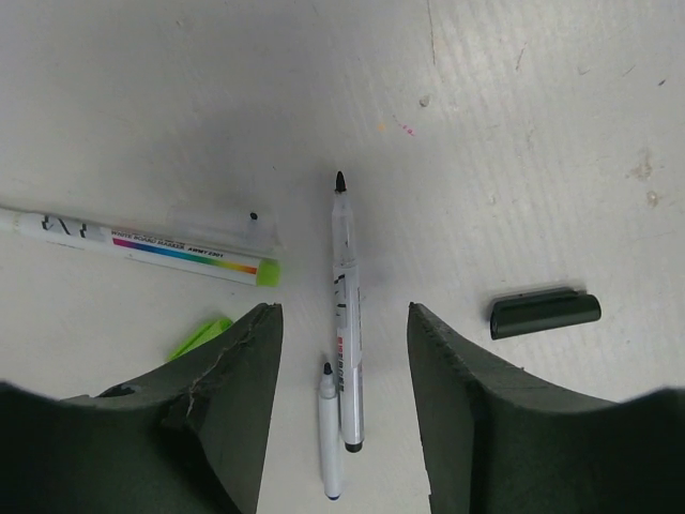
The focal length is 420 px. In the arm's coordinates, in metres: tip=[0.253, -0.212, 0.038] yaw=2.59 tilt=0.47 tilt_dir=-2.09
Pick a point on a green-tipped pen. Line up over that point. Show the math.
Green-tipped pen: at (150, 245)
Where the gripper would land: (344, 283)
Error right in the picture ≈ -0.075 m
Error up in the picture ≈ 0.017 m
Picture right, in the arm's axes = (cos(yaw), sin(yaw)) = (cos(2.59), sin(2.59)) = (-0.852, 0.524)
Picture up, in the arm's axes = (-sin(yaw), cos(yaw)) = (-0.524, -0.852)
Move = error right × picture right + error up × picture up = -0.075 × (-0.852, 0.524) + 0.017 × (-0.524, -0.852) = (0.055, -0.054) m
Target = tip + move = (0.253, -0.212) + (0.055, -0.054) = (0.308, -0.266) m
Distance to move = √(0.055² + (-0.054)²) = 0.077 m
Already lined up (within 0.02 m)? 0.077 ≥ 0.02, so no
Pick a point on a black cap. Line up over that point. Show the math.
Black cap: at (546, 311)
Where the gripper would land: (344, 283)
Error right in the picture ≈ 0.080 m
Error up in the picture ≈ -0.007 m
Picture right, in the arm's axes = (cos(yaw), sin(yaw)) = (cos(2.59), sin(2.59)) = (-0.852, 0.524)
Picture up, in the arm's axes = (-sin(yaw), cos(yaw)) = (-0.524, -0.852)
Move = error right × picture right + error up × picture up = 0.080 × (-0.852, 0.524) + (-0.007) × (-0.524, -0.852) = (-0.064, 0.048) m
Target = tip + move = (0.253, -0.212) + (-0.064, 0.048) = (0.189, -0.164) m
Distance to move = √((-0.064)² + 0.048²) = 0.080 m
Already lined up (within 0.02 m)? 0.080 ≥ 0.02, so no
